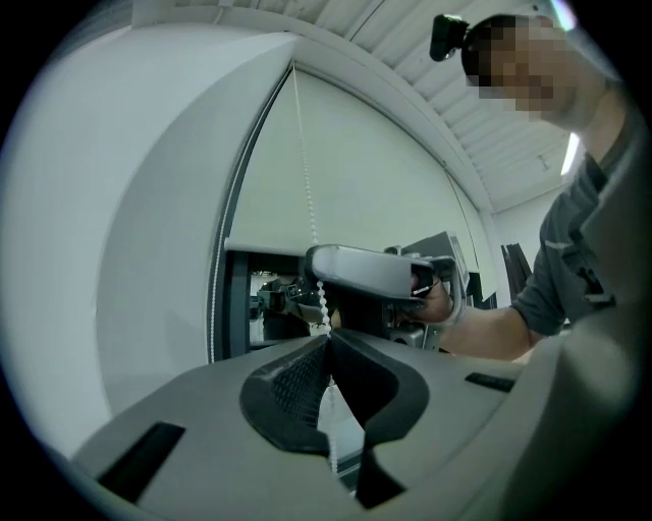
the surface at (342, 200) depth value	15 inches
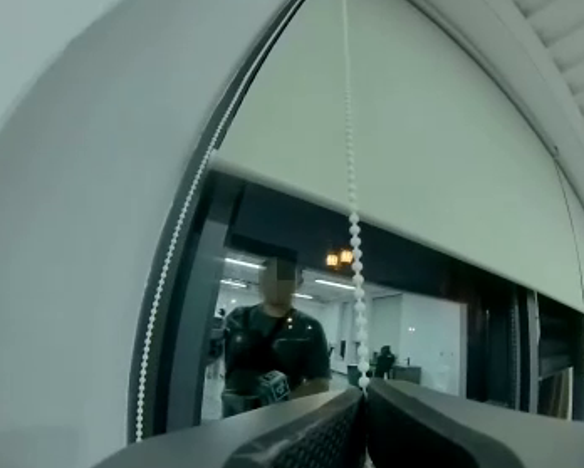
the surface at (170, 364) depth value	10 inches
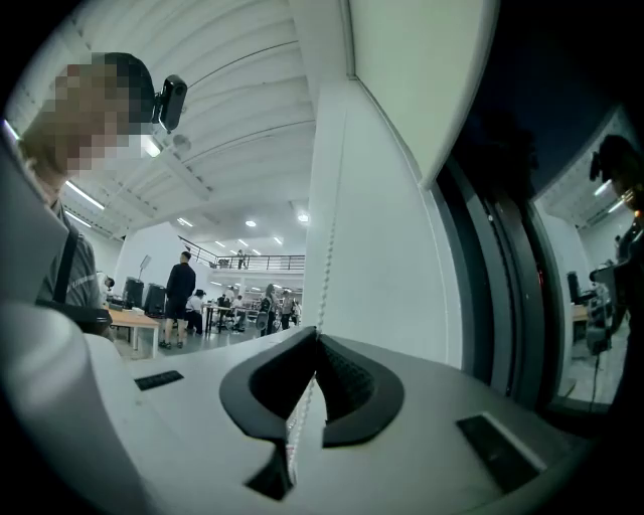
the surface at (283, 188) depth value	66 inches
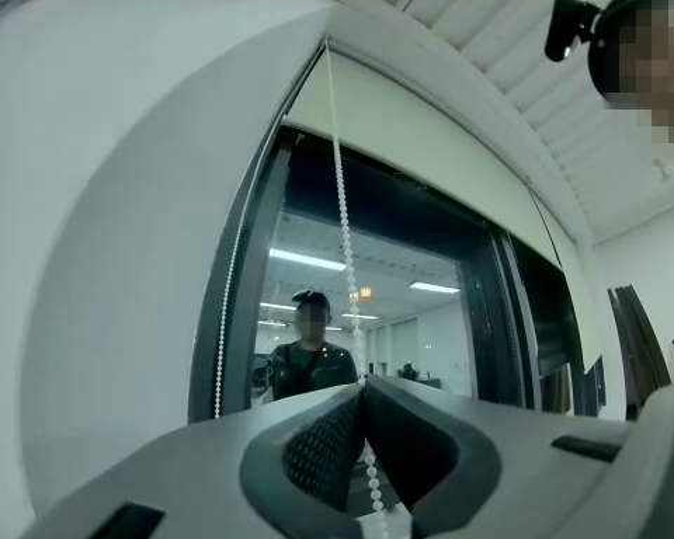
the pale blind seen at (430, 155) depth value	23 inches
